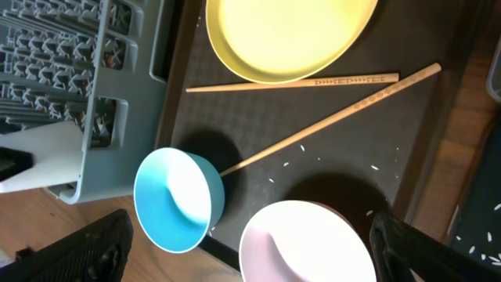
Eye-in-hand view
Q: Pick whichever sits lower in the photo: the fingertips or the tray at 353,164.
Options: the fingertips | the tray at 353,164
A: the fingertips
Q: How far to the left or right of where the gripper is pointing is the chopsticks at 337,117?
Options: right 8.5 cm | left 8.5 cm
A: right 8.5 cm
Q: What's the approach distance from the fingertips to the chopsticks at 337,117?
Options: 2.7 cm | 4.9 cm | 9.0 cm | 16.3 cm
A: 16.3 cm
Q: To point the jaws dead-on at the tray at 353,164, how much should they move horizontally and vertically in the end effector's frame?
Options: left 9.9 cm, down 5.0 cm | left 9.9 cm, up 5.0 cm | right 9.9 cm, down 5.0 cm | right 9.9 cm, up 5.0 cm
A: right 9.9 cm, down 5.0 cm
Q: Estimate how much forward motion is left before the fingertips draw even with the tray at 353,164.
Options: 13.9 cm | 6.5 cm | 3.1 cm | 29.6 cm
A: 13.9 cm
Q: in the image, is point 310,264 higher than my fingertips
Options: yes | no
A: no
